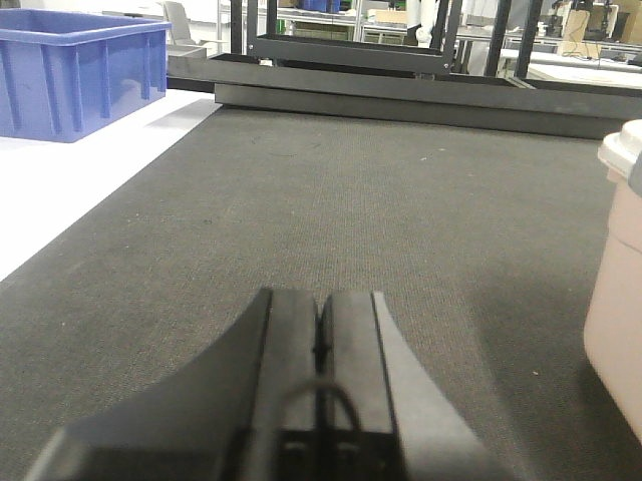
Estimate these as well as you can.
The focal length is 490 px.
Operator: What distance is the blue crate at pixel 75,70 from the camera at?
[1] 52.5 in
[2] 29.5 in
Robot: 2
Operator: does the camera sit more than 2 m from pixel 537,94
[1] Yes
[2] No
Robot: 2
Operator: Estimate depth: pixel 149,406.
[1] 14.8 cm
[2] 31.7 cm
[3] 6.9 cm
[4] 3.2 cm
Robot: 3
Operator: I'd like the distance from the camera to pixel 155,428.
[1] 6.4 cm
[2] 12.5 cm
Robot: 1
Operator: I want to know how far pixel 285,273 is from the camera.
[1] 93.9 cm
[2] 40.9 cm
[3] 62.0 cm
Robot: 2
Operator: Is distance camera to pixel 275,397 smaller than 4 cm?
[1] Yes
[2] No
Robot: 2
